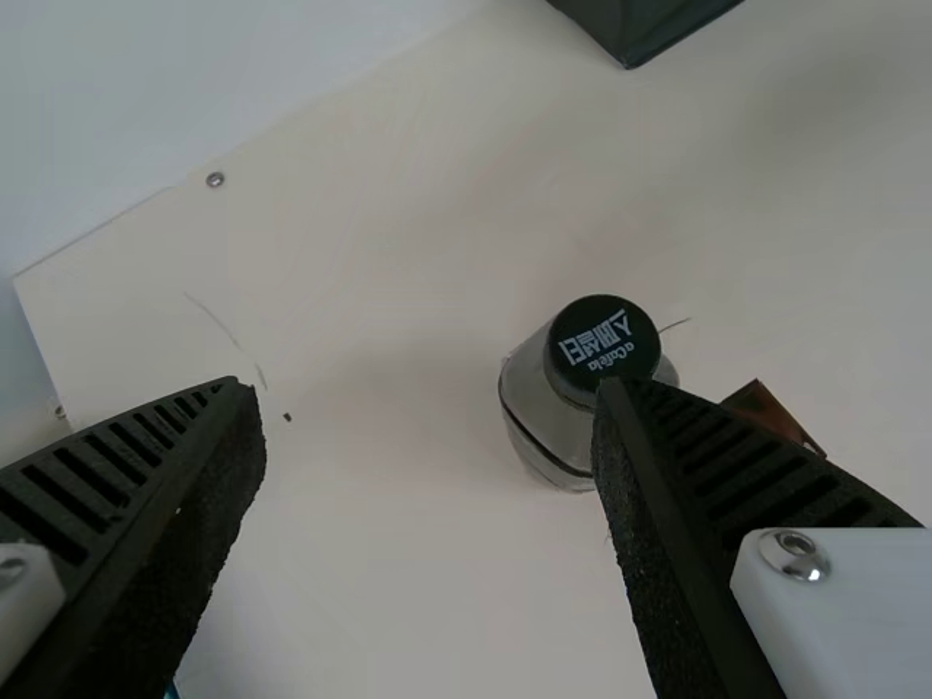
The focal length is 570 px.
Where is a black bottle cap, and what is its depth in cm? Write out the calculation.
Position in the image: (600, 338)
Endpoints: (547, 374), (649, 319)
Apparent size = sqrt((649 - 547)^2 + (374 - 319)^2) = 116 px
True size: about 4.1 cm
Depth = focal length * true size / apparent size = 570 * 4.1 / 116 = 20.1 cm
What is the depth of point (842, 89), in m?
0.42
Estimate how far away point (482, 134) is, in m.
0.44
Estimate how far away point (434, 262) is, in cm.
40.1
